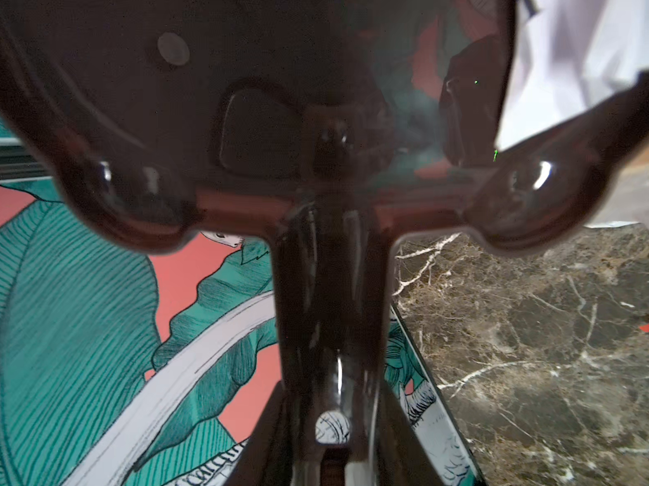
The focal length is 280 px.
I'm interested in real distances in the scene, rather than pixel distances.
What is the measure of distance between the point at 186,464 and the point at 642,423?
500 millimetres

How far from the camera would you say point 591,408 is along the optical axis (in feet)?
1.034

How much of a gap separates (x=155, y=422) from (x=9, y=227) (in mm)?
290

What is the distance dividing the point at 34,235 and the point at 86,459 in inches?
10.20

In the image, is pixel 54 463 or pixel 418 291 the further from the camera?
pixel 418 291

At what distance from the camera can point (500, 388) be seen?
15.53 inches

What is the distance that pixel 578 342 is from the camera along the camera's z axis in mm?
310

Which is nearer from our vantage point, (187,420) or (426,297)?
(187,420)

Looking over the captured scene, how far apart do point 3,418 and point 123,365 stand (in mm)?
99

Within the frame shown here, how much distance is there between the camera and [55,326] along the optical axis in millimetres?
337

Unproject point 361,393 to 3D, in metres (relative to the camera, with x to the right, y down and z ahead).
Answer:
(0.010, 0.037, 0.073)

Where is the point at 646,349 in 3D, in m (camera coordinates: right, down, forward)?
(0.320, 0.099, 0.268)

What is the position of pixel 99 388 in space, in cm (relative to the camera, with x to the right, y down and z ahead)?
(-25.7, 15.6, 33.1)

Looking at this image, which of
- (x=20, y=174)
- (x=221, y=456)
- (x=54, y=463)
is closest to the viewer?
(x=54, y=463)

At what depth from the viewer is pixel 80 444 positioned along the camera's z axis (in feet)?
1.003

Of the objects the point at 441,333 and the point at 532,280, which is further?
the point at 441,333

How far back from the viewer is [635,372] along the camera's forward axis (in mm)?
278

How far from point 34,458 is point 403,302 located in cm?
48.6

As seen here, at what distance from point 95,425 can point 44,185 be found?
306mm

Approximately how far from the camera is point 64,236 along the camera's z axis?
1.247 feet

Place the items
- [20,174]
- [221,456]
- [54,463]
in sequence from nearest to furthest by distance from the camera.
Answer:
[54,463], [221,456], [20,174]

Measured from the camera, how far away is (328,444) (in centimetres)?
6.7

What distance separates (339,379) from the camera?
0.073 m
